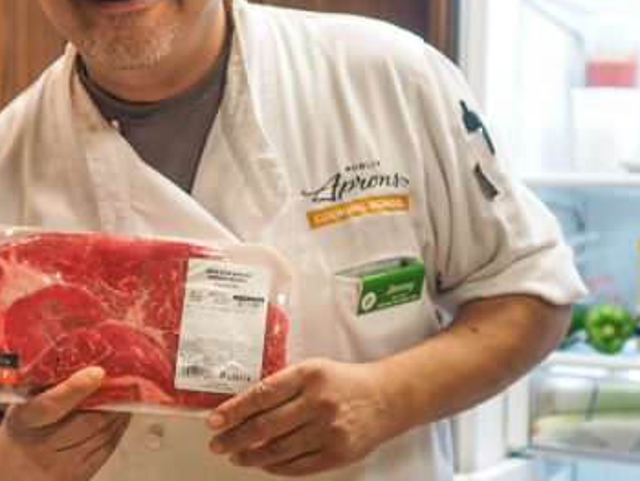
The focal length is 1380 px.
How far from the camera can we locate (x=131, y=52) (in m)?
1.45

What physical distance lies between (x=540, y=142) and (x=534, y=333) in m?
1.09

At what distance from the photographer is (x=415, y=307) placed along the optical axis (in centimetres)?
158

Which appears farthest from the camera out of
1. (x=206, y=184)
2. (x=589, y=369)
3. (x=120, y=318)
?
(x=589, y=369)

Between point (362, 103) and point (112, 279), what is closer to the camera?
point (112, 279)

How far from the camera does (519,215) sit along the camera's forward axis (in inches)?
62.4

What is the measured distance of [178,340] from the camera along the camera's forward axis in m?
1.27

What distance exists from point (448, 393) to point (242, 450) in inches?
11.0

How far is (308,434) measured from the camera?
4.32 feet

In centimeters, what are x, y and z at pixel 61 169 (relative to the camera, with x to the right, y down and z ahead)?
(-30, -8, 158)

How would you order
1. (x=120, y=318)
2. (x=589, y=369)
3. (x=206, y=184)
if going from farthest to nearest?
(x=589, y=369) → (x=206, y=184) → (x=120, y=318)

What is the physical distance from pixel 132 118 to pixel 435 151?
0.35 metres

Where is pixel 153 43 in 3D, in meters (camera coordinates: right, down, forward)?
(-0.18, -0.21, 1.45)

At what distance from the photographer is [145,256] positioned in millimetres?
1291

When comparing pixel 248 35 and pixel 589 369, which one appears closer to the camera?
pixel 248 35

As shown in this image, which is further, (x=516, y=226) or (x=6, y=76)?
(x=6, y=76)

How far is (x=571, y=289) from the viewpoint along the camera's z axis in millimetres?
1591

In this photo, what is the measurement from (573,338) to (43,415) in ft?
4.91

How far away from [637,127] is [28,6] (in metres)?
1.19

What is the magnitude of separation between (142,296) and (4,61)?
1488mm

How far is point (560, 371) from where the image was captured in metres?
2.50

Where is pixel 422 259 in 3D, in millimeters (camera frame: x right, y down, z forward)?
(119, 22, 1607)

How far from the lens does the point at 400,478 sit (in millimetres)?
1610
